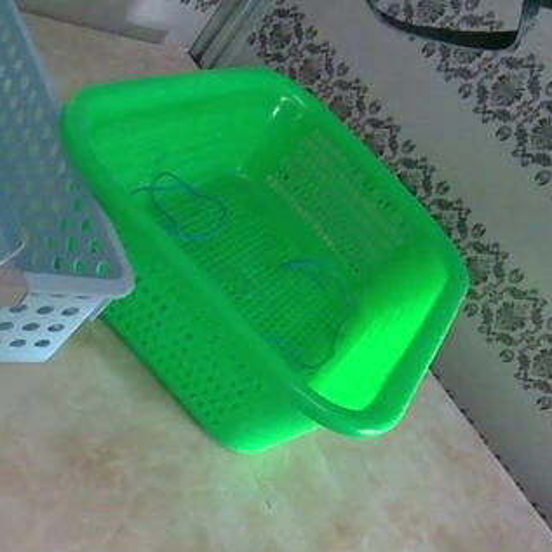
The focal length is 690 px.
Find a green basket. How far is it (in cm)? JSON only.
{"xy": [291, 305], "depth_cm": 58.5}
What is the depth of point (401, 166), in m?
0.74
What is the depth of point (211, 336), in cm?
37.7
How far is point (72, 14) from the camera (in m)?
0.70
